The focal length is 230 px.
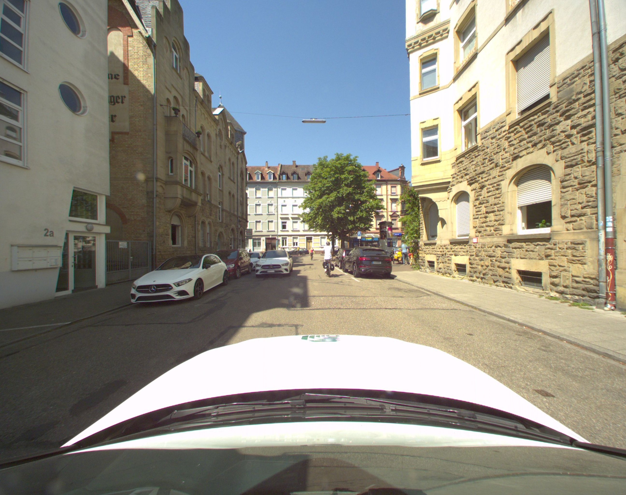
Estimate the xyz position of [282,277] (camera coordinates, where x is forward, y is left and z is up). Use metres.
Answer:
(12.06, 1.80, -1.59)

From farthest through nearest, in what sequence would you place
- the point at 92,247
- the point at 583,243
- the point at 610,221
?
1. the point at 92,247
2. the point at 583,243
3. the point at 610,221

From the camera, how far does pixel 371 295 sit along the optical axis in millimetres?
7464

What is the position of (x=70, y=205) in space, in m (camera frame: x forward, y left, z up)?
(8.08, 8.52, 1.38)

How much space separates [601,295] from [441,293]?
11.3ft

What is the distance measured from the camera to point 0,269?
6.21 m

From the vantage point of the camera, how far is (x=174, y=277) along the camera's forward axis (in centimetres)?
698

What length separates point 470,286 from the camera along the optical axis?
8590mm

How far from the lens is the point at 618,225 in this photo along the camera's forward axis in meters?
5.16

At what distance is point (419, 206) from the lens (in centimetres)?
1427

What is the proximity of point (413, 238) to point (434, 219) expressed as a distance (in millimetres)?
1923

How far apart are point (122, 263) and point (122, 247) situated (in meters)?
2.61

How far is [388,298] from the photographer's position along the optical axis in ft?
22.9

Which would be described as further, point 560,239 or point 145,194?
point 145,194

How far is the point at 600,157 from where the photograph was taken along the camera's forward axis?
17.6 ft

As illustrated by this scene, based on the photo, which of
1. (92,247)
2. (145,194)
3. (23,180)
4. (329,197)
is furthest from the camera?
(329,197)

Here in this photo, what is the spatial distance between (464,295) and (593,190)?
3.83 metres

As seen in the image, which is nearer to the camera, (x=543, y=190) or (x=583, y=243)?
(x=583, y=243)

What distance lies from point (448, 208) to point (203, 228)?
17425 millimetres

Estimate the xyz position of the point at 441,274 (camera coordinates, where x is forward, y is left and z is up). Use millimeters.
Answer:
(11917, -6296, -1426)

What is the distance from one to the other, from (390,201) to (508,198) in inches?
1780

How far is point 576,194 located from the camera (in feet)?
19.4

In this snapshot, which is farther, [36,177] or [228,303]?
[36,177]
